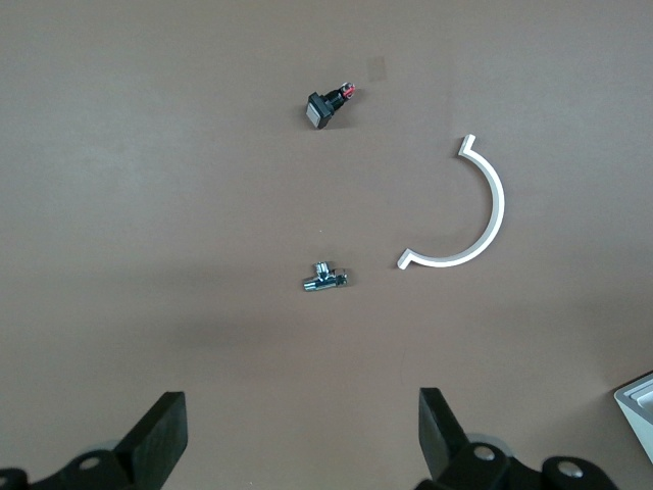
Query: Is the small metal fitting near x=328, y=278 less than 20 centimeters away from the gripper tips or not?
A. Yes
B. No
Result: B
